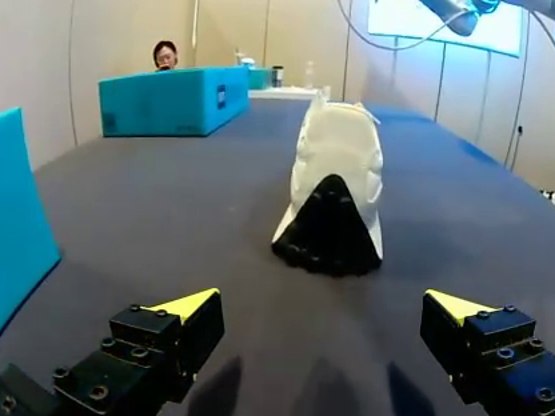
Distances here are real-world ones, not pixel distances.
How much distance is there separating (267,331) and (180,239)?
128 mm

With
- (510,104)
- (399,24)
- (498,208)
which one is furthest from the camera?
(510,104)

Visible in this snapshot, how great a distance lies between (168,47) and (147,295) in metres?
2.26

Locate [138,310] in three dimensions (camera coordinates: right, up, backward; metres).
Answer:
(-0.046, -0.033, -0.079)

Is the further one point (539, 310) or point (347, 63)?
point (347, 63)

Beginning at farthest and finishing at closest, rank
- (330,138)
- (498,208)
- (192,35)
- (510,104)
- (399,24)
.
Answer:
(192,35)
(510,104)
(399,24)
(498,208)
(330,138)

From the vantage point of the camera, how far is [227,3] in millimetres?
2254

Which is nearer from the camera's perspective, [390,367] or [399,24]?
[390,367]

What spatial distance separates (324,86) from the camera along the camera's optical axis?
2.27m

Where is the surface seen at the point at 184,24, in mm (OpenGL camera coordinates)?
(-1065, 1876, -2407)

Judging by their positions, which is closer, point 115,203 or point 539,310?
point 539,310

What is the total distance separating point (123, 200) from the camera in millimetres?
316

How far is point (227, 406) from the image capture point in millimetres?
119

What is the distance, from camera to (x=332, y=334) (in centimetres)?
16.2

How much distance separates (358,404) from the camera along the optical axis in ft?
0.38

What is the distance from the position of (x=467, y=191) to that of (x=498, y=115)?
222.8 cm

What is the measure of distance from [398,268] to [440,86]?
2.27 meters

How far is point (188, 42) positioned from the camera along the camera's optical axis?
2550 millimetres

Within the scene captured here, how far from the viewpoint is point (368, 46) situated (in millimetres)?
1961

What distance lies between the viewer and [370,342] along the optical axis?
15.4 centimetres

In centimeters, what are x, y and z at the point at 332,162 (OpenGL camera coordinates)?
(3.6, 3.0, -18.0)

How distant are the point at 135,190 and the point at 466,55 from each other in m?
2.42
